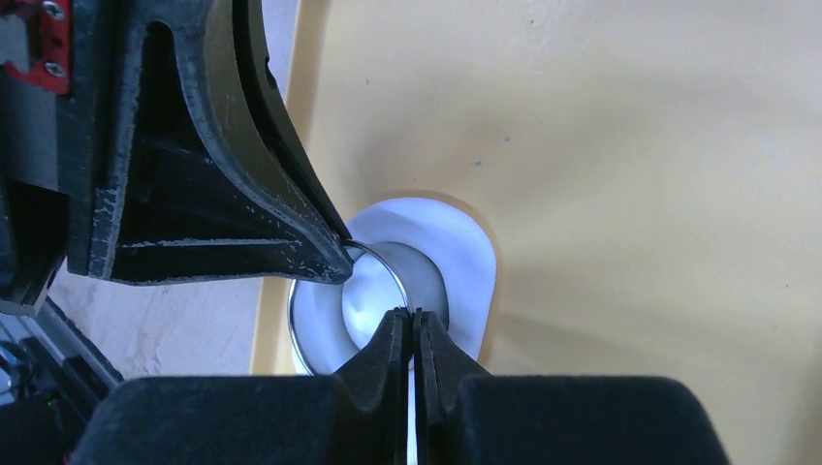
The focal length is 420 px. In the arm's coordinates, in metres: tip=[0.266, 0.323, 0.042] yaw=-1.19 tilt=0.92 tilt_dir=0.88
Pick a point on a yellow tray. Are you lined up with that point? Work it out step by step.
Yellow tray: at (606, 121)
Spot straight below the gripper: (444, 302)
Gap right in the picture ≈ 0.058 m
Gap up in the picture ≈ 0.066 m
Picture right, in the arm's axes = (cos(yaw), sin(yaw)) = (cos(-1.19), sin(-1.19)) = (0.372, -0.928)
Picture up, in the arm's axes = (-sin(yaw), cos(yaw)) = (0.928, 0.372)
Move = gap right × picture right + gap up × picture up = 0.058 × (0.372, -0.928) + 0.066 × (0.928, 0.372) = (0.083, -0.029) m
New position = tip + move = (0.266, 0.323) + (0.083, -0.029) = (0.349, 0.294) m
Distance to move = √(0.083² + (-0.029)²) = 0.088 m
Lined up (within 0.02 m)? 0.088 ≥ 0.02, so no
